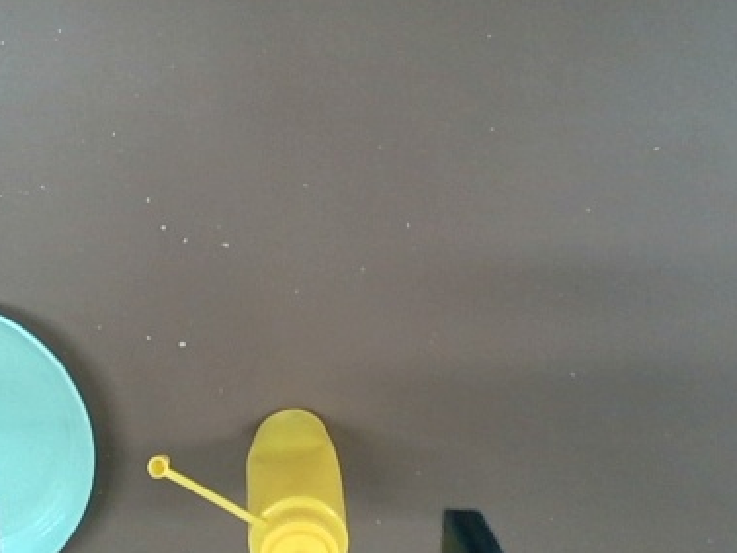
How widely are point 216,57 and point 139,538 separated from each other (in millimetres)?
325

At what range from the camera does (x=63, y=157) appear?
45.9cm

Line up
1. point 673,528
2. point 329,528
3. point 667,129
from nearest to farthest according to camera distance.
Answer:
point 329,528
point 667,129
point 673,528

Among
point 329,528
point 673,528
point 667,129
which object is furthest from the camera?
point 673,528

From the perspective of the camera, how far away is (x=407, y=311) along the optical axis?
0.495 metres

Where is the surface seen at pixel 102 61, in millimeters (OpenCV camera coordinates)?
(-166, -134, 452)

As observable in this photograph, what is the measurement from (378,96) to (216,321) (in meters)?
0.176

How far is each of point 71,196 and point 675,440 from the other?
1.388 feet

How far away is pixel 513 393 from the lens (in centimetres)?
50.9

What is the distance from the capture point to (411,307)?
495mm

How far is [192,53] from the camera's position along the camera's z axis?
0.456m

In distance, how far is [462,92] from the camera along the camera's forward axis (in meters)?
0.476

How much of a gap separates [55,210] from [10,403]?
13.2cm

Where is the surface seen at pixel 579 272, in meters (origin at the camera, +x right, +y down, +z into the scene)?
(0.133, -0.003, 0.501)

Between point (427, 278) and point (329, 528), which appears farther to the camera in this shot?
point (427, 278)

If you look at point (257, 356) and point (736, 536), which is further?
point (736, 536)

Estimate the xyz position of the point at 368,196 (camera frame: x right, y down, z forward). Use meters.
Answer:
(-0.001, -0.051, 0.481)

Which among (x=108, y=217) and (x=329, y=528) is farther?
(x=108, y=217)

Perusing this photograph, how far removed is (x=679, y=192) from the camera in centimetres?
49.9

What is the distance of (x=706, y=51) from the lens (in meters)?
0.486

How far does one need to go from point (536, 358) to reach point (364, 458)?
0.425ft

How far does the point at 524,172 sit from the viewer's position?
1.600 feet

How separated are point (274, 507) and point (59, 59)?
0.300 metres
